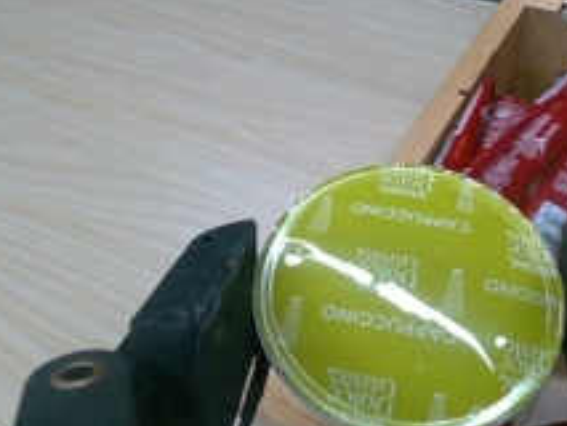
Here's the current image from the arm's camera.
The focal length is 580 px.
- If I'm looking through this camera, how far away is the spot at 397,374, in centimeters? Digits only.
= 8.4
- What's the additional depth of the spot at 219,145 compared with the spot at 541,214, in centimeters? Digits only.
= 16.5
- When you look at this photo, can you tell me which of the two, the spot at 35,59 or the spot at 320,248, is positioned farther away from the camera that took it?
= spot at 35,59
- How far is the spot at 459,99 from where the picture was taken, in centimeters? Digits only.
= 23.3
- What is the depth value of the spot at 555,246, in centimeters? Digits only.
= 18.6
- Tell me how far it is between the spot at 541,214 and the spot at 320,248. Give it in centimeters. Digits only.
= 12.8
